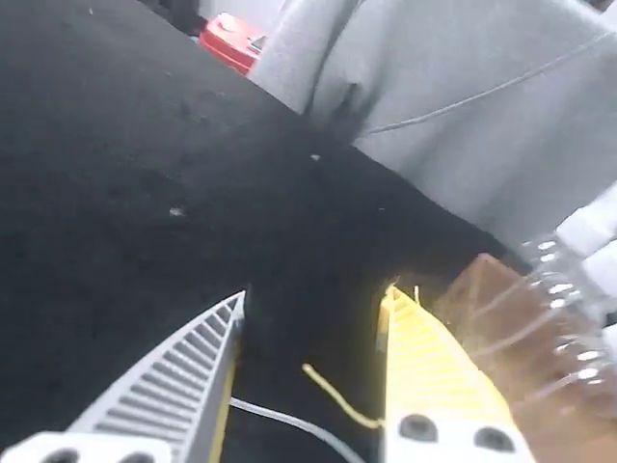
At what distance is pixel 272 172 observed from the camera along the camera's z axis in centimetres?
37.4

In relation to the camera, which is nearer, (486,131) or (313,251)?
(313,251)

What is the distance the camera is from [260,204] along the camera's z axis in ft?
1.098

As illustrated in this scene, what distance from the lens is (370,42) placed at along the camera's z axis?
498 millimetres

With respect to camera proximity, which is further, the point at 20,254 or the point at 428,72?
the point at 428,72

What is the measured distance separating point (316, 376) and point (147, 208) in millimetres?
150

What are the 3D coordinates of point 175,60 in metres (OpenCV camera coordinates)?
(-0.126, -0.170, 0.453)

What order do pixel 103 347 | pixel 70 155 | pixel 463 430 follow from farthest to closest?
pixel 70 155, pixel 103 347, pixel 463 430

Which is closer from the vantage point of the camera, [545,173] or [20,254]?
[20,254]

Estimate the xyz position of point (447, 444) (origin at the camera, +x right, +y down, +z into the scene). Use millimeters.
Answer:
(26, 38, 77)

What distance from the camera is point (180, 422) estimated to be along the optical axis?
0.266 ft

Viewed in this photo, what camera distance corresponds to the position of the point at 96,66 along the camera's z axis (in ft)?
1.244

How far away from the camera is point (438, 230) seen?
420 mm

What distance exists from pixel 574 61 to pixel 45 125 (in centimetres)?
50.9

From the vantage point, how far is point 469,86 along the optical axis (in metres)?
0.507

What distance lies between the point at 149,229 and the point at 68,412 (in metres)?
0.116

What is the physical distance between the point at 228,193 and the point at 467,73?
0.333 m

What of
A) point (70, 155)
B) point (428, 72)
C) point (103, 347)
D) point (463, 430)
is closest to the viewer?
point (463, 430)

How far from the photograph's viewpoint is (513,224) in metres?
0.574

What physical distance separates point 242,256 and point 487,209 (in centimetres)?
40.5

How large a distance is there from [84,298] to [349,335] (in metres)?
0.151

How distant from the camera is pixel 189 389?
0.090 m

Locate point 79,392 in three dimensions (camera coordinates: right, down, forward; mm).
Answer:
(-96, 73, 194)
